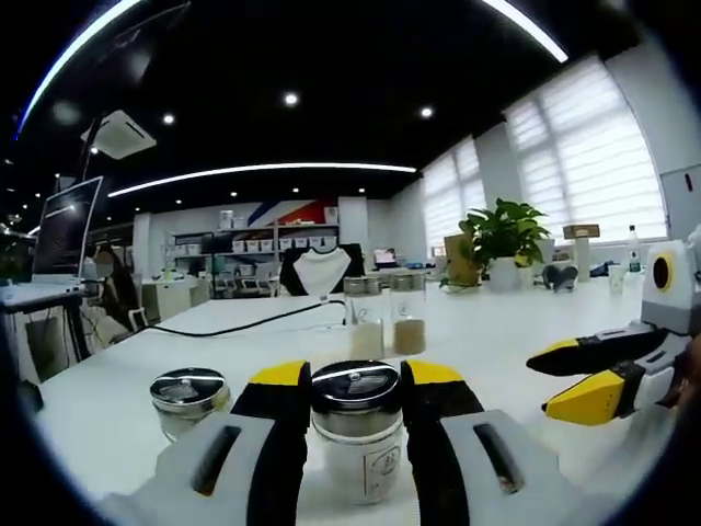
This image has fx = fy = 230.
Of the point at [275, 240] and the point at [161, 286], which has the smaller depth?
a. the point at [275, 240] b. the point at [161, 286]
b. the point at [161, 286]
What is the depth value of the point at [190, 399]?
0.2ft
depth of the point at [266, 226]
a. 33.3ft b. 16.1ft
b. 16.1ft
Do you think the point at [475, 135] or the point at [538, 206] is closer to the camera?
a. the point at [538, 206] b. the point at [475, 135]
a. the point at [538, 206]
